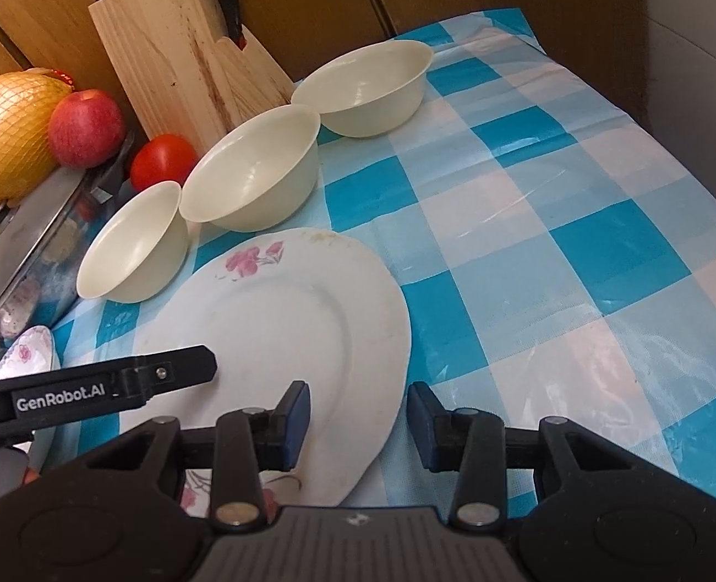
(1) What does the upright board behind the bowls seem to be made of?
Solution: Light-coloured wood
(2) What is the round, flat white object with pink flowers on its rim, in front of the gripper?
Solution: It is a plate with a floral pattern.
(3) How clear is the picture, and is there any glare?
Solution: The picture is fairly clear, with some glare on the shiny table covering.
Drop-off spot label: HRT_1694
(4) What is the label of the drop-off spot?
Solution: The drop-off spot is labelled HRT_1694.
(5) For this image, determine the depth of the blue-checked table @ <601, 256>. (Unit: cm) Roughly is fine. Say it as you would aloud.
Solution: Seventeen centimetres
